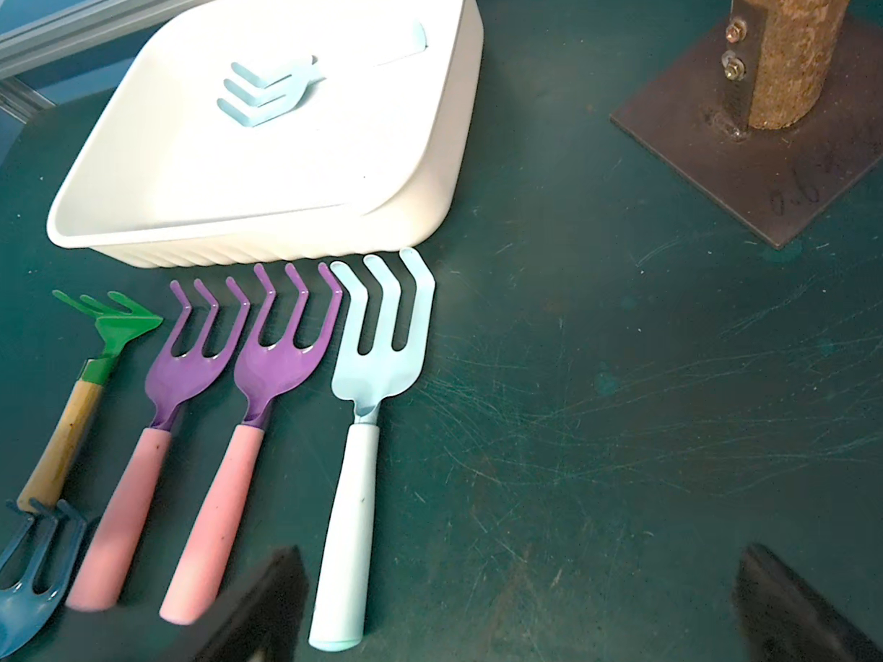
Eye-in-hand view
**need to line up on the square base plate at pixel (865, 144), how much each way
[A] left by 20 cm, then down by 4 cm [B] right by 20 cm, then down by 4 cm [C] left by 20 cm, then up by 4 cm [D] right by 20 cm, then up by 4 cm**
D

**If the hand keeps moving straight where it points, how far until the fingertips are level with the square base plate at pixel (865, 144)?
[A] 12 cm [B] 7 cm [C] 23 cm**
C

